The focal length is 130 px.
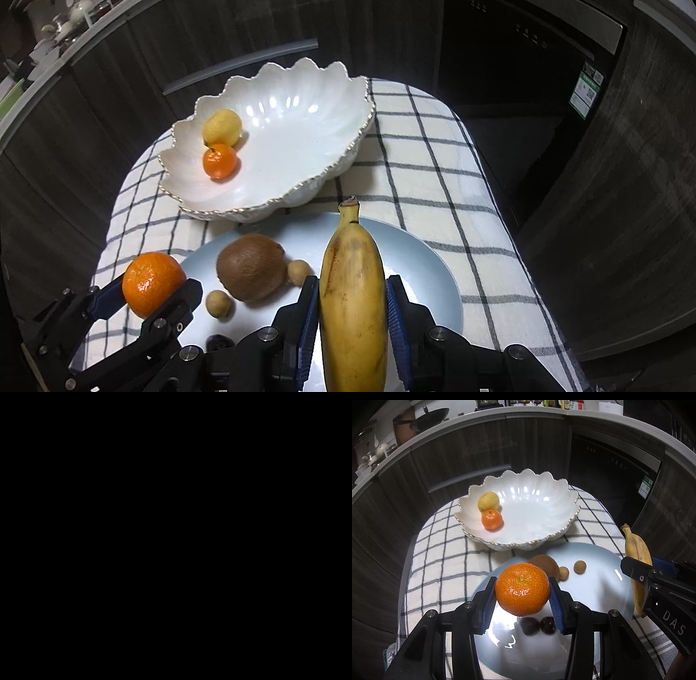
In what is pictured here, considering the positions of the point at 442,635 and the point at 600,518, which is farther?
the point at 600,518

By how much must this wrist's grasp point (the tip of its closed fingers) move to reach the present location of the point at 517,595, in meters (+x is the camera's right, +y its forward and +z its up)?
(-0.003, -0.043, 0.001)

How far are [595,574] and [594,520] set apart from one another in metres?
0.164

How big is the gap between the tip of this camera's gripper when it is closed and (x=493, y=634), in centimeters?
12.2

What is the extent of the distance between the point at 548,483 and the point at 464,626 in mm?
380

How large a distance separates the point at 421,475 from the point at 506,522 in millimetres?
766

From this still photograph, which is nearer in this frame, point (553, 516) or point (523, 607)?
point (523, 607)

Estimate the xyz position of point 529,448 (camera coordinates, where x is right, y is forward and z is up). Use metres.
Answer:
(0.046, 0.650, 0.604)

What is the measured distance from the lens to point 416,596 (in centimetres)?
21.1

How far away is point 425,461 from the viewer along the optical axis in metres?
0.514

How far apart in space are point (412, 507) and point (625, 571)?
1.151 meters

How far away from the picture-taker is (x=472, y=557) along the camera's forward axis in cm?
27.2

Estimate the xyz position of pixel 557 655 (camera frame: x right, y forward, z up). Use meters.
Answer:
(0.053, 0.146, -0.166)

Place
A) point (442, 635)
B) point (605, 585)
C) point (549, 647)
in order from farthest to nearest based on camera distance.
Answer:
1. point (605, 585)
2. point (549, 647)
3. point (442, 635)

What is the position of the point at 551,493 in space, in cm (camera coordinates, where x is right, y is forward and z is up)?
(8.1, 34.3, 14.7)

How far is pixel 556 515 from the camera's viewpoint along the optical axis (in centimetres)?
31.1

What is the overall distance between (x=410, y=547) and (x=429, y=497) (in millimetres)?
505

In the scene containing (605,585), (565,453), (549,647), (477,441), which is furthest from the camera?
(565,453)

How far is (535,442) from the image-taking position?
0.624m

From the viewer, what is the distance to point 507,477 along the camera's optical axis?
36.6cm

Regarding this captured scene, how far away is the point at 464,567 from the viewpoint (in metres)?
0.258

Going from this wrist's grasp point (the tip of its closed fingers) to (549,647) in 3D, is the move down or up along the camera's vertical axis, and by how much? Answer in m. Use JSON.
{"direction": "down", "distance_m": 0.120}

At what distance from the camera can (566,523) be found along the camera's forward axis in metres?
0.251

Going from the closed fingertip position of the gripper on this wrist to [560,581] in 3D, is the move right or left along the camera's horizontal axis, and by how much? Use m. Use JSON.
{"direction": "right", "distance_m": 0.068}

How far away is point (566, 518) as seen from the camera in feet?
0.898

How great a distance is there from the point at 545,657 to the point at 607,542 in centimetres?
27.5

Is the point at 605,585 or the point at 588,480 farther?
the point at 588,480
